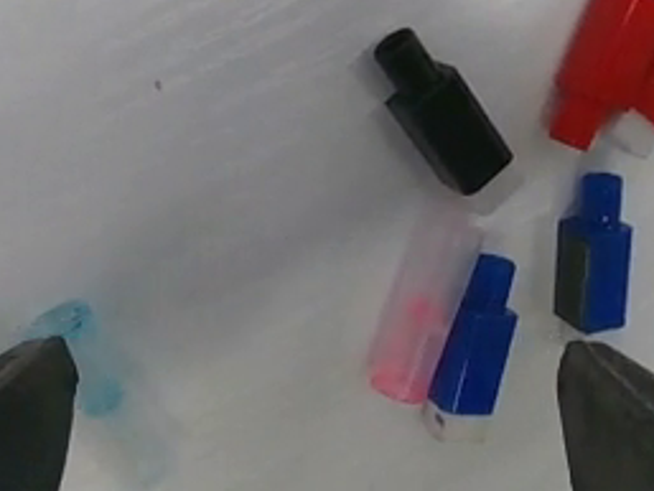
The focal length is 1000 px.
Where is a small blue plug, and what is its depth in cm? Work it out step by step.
Position in the image: (591, 237)
Opposite edges: (559, 250), (630, 255)
Size in pixels = √((630 - 559)² + (255 - 250)²) = 71 px
True size ≈ 1.5 cm
Distance from the camera = focal length · true size / size in pixels = 1000 · 1.5 / 71 = 21.1 cm
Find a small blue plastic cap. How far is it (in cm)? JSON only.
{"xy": [596, 186], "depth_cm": 21.1}
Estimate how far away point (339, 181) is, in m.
0.196
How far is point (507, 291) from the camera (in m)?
0.210
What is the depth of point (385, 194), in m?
0.200
